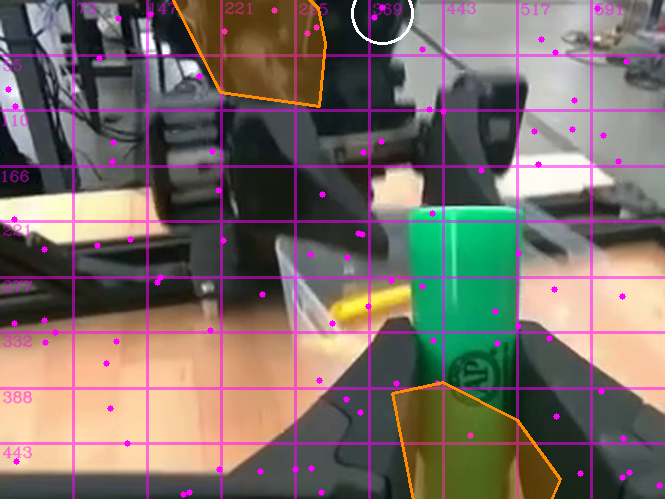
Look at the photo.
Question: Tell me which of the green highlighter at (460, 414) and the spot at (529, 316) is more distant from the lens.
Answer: spot at (529, 316)

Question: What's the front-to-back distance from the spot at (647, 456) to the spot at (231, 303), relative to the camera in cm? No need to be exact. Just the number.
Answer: 42

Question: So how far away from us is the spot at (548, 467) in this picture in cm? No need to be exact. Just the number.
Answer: 8

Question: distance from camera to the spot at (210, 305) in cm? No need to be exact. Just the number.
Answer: 47

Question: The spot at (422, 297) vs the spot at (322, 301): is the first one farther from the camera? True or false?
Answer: false

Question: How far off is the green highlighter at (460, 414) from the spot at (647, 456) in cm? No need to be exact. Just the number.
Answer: 4

